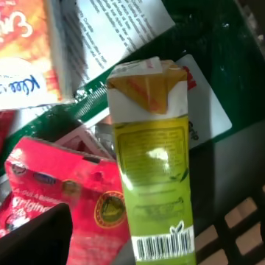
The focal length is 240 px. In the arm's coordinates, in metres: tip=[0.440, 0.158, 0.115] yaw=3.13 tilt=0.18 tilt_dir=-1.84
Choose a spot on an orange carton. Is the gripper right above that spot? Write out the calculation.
Orange carton: at (2, 51)
Where the gripper would land: (160, 182)
Offset right in the picture: about -0.082 m
Offset up in the picture: about 0.064 m
Picture right, in the arm's axes = (cos(yaw), sin(yaw)) = (cos(3.13), sin(3.13)) = (-1.000, 0.012)
Picture up, in the arm's axes = (-sin(yaw), cos(yaw)) = (-0.012, -1.000)
Move = offset right * picture right + offset up * picture up = -0.082 * (-1.000, 0.012) + 0.064 * (-0.012, -1.000) = (0.081, -0.065) m
Goal = tip + move = (0.440, 0.158) + (0.081, -0.065) = (0.521, 0.093) m
Length of the move = sqrt(0.081^2 + (-0.065)^2) = 0.104 m
Lined up (within 0.02 m)? 0.104 >= 0.02, so no
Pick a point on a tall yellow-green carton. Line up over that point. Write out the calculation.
Tall yellow-green carton: at (152, 169)
Where the gripper would land: (160, 182)
Offset right in the picture: about -0.004 m
Offset up in the picture: about 0.008 m
Picture right, in the arm's axes = (cos(yaw), sin(yaw)) = (cos(3.13), sin(3.13)) = (-1.000, 0.012)
Picture up, in the arm's axes = (-sin(yaw), cos(yaw)) = (-0.012, -1.000)
Move = offset right * picture right + offset up * picture up = -0.004 * (-1.000, 0.012) + 0.008 * (-0.012, -1.000) = (0.004, -0.008) m
Goal = tip + move = (0.440, 0.158) + (0.004, -0.008) = (0.444, 0.150) m
Length of the move = sqrt(0.004^2 + (-0.008)^2) = 0.009 m
Already lined up (within 0.02 m)? 0.009 < 0.02, so yes
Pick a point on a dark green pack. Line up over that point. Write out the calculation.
Dark green pack: at (222, 67)
Where the gripper would land: (160, 182)
Offset right in the picture: about 0.041 m
Offset up in the picture: about 0.056 m
Picture right, in the arm's axes = (cos(yaw), sin(yaw)) = (cos(3.13), sin(3.13)) = (-1.000, 0.012)
Picture up, in the arm's axes = (-sin(yaw), cos(yaw)) = (-0.012, -1.000)
Move = offset right * picture right + offset up * picture up = 0.041 * (-1.000, 0.012) + 0.056 * (-0.012, -1.000) = (-0.042, -0.056) m
Goal = tip + move = (0.440, 0.158) + (-0.042, -0.056) = (0.398, 0.102) m
Length of the move = sqrt((-0.042)^2 + (-0.056)^2) = 0.070 m
Already lined up (within 0.02 m)? 0.070 >= 0.02, so no
